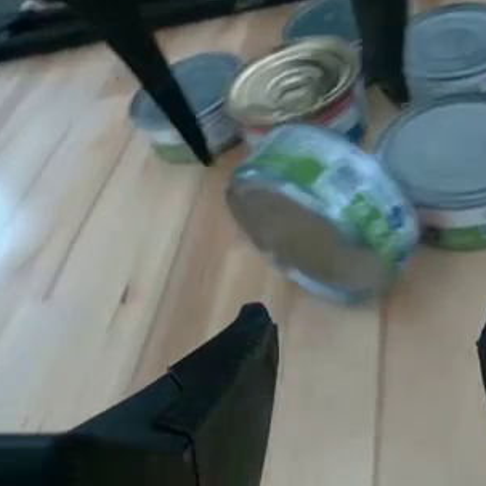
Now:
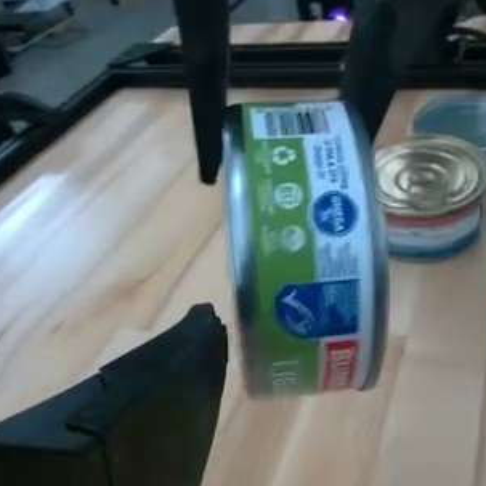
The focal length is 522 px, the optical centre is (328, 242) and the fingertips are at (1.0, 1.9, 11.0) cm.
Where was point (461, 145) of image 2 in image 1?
[328, 42]
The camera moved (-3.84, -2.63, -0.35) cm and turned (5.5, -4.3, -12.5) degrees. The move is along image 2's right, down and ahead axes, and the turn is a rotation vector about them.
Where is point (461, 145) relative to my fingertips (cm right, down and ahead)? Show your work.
Match in image 1: (328, 42)
Lens distortion: small
Corrected for the turn = (328, 42) rotated by (-5.5, 4.3, 12.5) degrees = (403, 105)
Disparity in x = 403 − 461 = -58 px
Pixels from centre = 403 − 328 = 75 px
Depth = (focal length × move right − pixels from centre × move ahead) ÷ disparity = (522 × (-3.84) − 75 × (-0.35)) ÷ (-58) = (-2004.48 − (-26.25)) ÷ (-58) = -1978.23 ÷ (-58) = 34.1 cm
Right of the camera = (x − centre x) × depth ÷ focal length = (461 − 328) × 34.1 ÷ 522 = 8.7 cm
Down from the camera = (y − centre y) × depth ÷ focal length = (145 − 242) × 34.1 ÷ 522 = -6.3 cm
Offset = (right, down, depth) − fingertips = (8.7, -6.3, 34.1) − (1.0, 1.9, 11.0) = (7.7, -8.2, 23.1) cm
Would closing now pinch that exact spot? no
